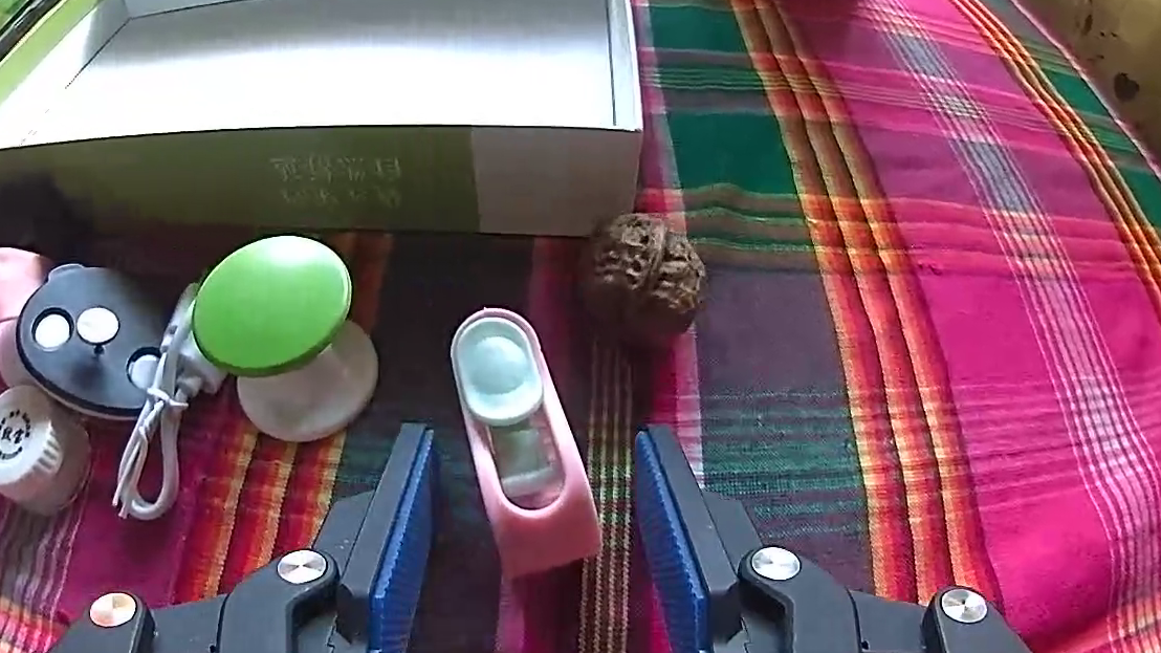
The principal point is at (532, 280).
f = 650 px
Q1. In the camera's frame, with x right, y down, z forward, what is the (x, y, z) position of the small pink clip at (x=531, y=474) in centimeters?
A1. 0.0, 3.2, 10.4

